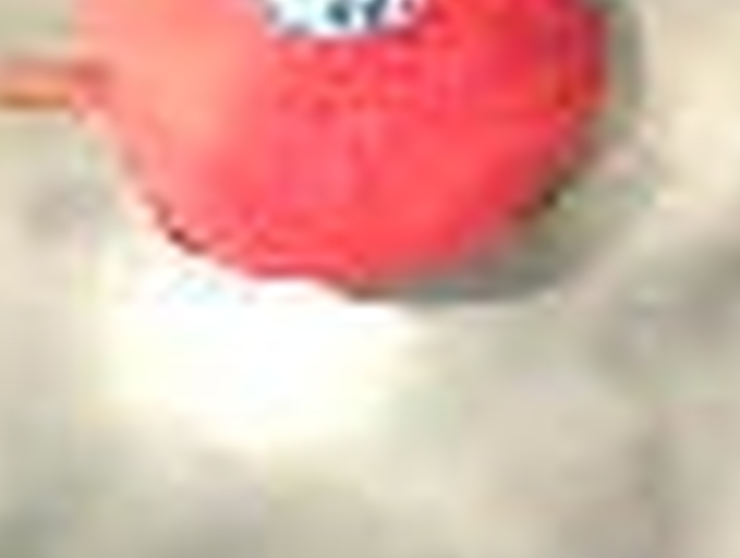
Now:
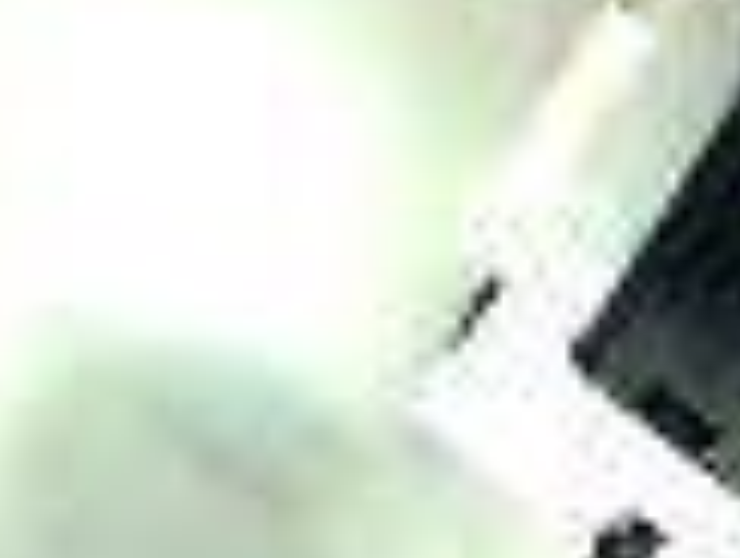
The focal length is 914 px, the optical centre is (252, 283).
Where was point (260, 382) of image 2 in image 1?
[227, 464]
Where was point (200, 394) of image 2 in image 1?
[177, 481]
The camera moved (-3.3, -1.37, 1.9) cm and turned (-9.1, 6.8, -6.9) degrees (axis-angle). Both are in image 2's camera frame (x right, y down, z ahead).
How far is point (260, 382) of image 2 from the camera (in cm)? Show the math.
In image 1: (227, 464)
Lens distortion: small
Corrected for the turn = (227, 464) rotated by (9.1, -6.8, 6.9) degrees = (106, 307)
Disparity in x = 106 - 260 = -154 px
Pixels from centre = 106 - 252 = -146 px
Depth = (focal length × move right - pixels from centre × move ahead) / disparity = (914 × (-3.3) - (-146) × 1.9) / (-154) = (-3016.2 - (-277.4)) / (-154) = -2738.8 / (-154) = 17.8 cm
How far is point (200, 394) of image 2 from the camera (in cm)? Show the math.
In image 1: (177, 481)
Lens distortion: small
Corrected for the turn = (177, 481) rotated by (9.1, -6.8, 6.9) degrees = (54, 318)
Disparity in x = 54 - 200 = -146 px
Pixels from centre = 54 - 252 = -198 px
Depth = (focal length × move right - pixels from centre × move ahead) / disparity = (914 × (-3.3) - (-198) × 1.9) / (-146) = (-3016.2 - (-376.2)) / (-146) = -2640 / (-146) = 18.1 cm
